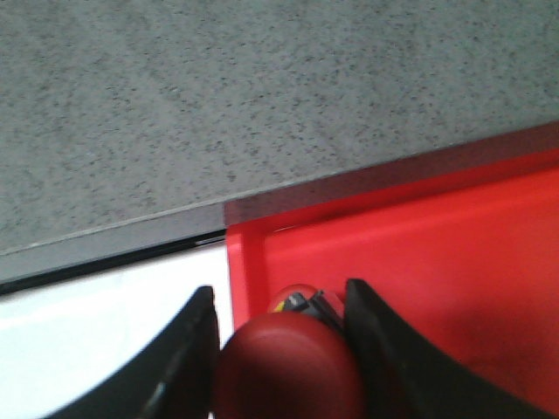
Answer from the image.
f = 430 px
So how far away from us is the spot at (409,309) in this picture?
30.4 cm

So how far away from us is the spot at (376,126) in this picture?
27.2 cm

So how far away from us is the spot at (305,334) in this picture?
9.5 cm

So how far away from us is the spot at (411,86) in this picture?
27.9 cm

